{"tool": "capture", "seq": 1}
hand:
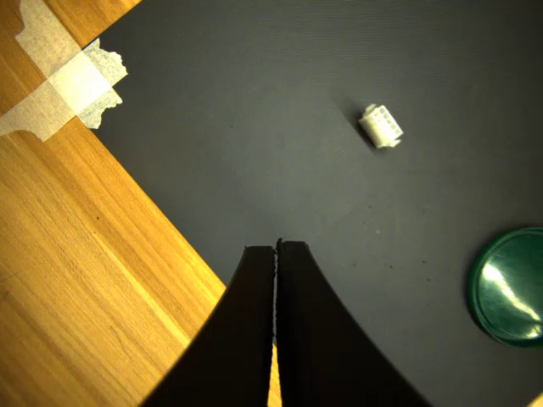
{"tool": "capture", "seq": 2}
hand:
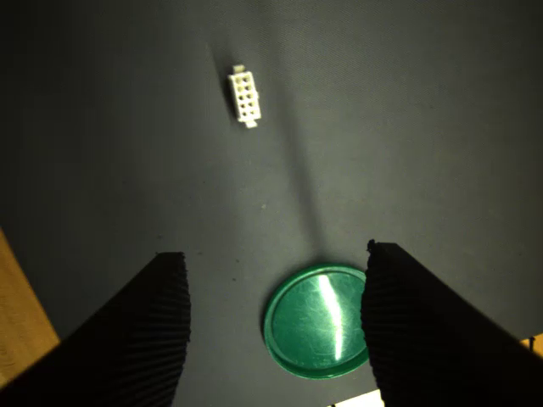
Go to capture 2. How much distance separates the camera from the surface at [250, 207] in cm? 27.7
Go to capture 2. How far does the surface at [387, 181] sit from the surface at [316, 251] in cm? 5.6
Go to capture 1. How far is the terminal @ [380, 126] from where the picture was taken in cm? 30.8
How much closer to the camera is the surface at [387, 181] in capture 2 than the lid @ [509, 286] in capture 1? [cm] 6.4
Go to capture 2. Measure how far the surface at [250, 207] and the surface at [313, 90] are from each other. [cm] 7.0
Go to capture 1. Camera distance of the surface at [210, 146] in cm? 31.8
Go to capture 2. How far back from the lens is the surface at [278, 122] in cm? 26.7
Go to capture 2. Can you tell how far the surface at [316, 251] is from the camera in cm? 29.2
